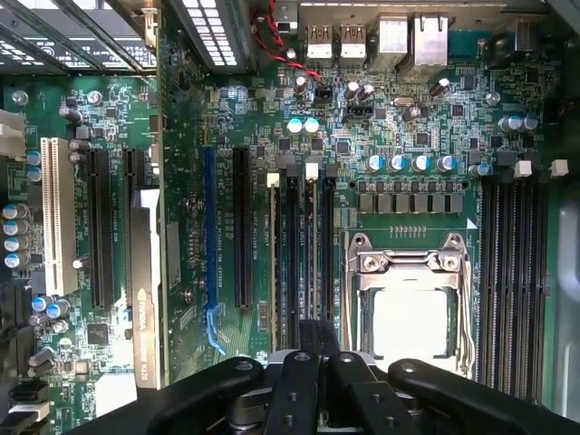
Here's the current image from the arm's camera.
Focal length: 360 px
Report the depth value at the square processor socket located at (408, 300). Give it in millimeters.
204 millimeters

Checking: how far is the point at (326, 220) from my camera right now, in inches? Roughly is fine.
8 inches

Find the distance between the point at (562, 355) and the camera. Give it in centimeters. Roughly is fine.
21 centimeters

